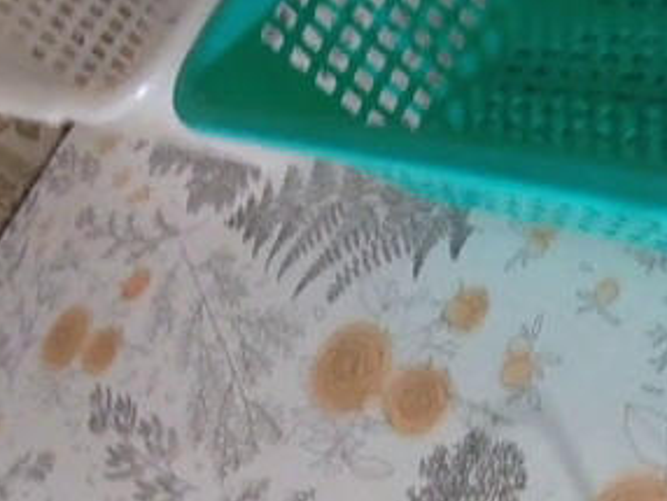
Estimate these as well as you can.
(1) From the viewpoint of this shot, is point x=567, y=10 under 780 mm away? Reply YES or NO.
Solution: YES
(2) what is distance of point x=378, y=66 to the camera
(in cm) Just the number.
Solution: 38.4
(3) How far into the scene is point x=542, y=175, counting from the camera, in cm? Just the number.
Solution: 20.9
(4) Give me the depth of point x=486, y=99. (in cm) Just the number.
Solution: 39.3
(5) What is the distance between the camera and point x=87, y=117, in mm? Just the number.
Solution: 388
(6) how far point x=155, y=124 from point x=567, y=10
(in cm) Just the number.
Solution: 18.0
